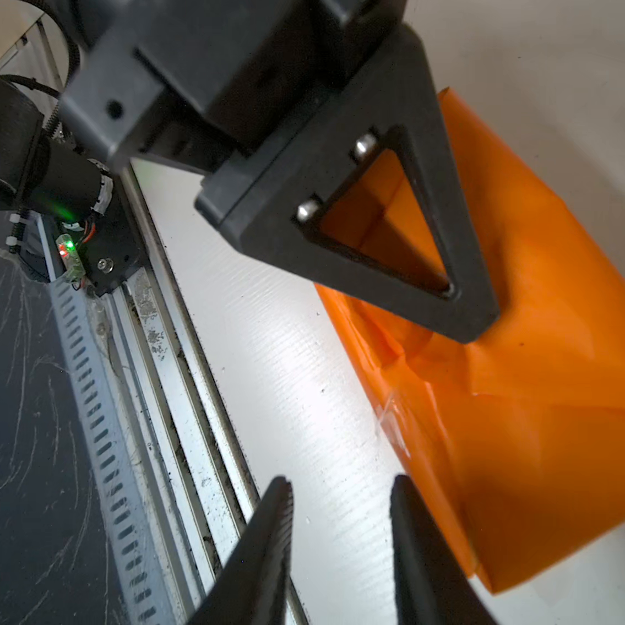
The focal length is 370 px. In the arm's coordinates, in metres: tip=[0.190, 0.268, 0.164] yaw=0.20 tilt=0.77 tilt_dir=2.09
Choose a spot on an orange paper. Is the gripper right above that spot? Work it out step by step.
Orange paper: pixel (549, 424)
Going straight down, the gripper lands at: (406, 429)
Error right in the image ≈ 0.056 m
Error up in the image ≈ 0.015 m
Image right, in the arm's axes = (cos(yaw), sin(yaw)) = (cos(0.20), sin(0.20)) = (0.980, 0.199)
Image up, in the arm's axes = (-sin(yaw), cos(yaw)) = (-0.199, 0.980)
Move = error right · image right + error up · image up = 0.056 · (0.980, 0.199) + 0.015 · (-0.199, 0.980) = (0.052, 0.026) m
Goal = tip + move = (0.190, 0.268) + (0.052, 0.026) = (0.242, 0.294) m
Distance to move = √(0.052² + 0.026²) = 0.058 m
Lined up (within 0.02 m)? 0.058 ≥ 0.02, so no
